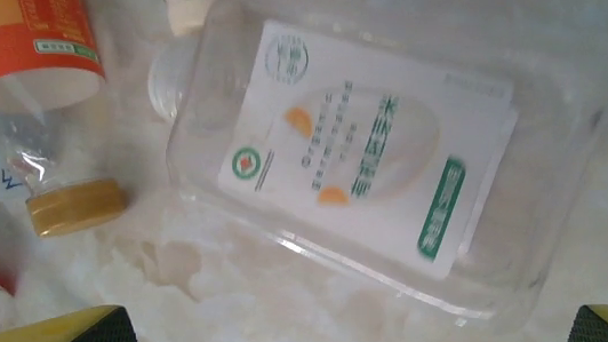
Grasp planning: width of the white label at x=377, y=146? around 6.0 cm
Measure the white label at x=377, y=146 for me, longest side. around 8.7 cm
